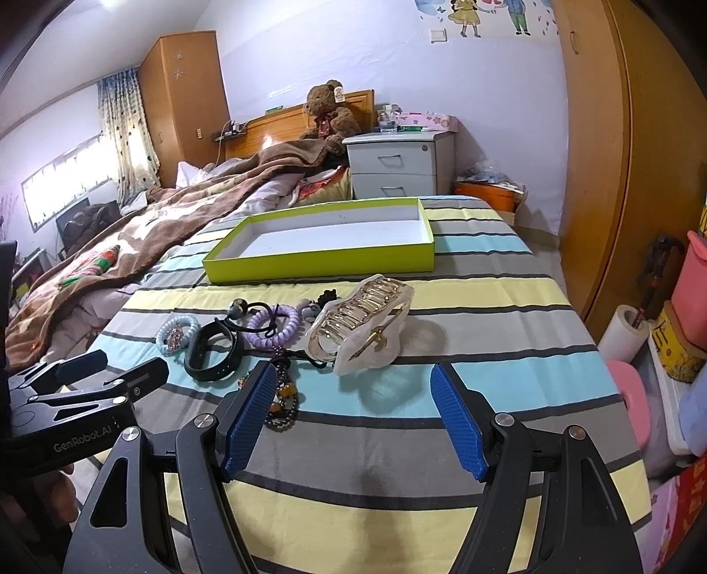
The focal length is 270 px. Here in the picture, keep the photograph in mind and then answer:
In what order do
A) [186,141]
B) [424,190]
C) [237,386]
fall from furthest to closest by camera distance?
[186,141] > [424,190] > [237,386]

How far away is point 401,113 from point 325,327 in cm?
138.4

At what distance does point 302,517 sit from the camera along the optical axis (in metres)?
0.108

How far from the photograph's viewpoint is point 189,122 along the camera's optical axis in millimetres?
1601

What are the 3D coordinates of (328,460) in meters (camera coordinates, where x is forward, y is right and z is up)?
(0.137, -0.013, -0.095)

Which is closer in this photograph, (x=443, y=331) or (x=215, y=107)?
(x=443, y=331)

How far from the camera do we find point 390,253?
266 mm

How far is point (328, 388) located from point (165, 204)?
1791 mm

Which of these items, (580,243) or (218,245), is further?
(580,243)

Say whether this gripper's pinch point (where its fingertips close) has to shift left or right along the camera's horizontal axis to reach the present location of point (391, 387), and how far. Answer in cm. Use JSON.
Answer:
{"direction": "right", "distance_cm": 2.5}

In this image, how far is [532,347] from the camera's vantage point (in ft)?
0.573

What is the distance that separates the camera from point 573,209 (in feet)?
2.698

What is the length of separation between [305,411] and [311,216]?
0.313m

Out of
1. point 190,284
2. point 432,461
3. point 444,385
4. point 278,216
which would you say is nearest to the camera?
point 444,385

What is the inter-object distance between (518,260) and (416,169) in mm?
842

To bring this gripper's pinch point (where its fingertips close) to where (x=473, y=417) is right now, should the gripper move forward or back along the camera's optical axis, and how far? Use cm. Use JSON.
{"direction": "back", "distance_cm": 5.4}

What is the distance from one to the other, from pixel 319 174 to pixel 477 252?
1.027 metres

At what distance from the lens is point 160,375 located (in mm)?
137

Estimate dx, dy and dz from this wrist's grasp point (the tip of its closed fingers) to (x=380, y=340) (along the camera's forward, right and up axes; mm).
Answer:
(51, 18, 7)

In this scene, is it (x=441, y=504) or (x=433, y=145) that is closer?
(x=441, y=504)

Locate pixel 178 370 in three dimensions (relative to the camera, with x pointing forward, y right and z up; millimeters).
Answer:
(206, -158, -67)

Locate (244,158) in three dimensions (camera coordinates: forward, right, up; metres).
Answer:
(1.895, -0.878, 1.134)

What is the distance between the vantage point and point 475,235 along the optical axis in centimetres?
32.8

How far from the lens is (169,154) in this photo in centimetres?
179.2

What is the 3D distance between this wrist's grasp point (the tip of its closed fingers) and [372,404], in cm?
5.0

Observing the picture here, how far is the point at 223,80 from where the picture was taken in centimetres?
164.7

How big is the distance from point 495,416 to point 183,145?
246.6cm
